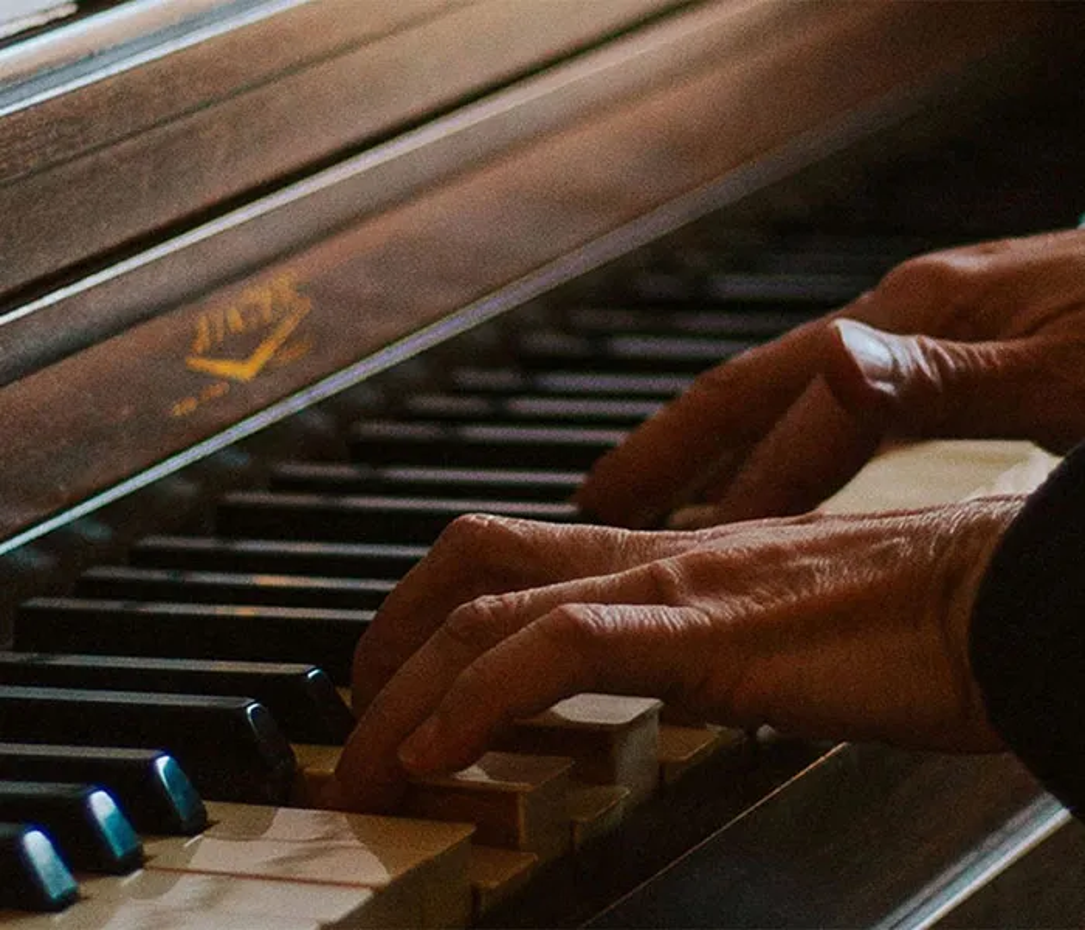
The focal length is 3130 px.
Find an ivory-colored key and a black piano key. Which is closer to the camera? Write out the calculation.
Ivory-colored key: pixel (337, 857), depth ≈ 54.7 cm
Black piano key: pixel (363, 516), depth ≈ 72.3 cm
Depths: 54.7 < 72.3
Closer: ivory-colored key
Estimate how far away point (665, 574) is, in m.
0.589
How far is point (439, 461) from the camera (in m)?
0.768
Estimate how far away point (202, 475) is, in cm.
71.8
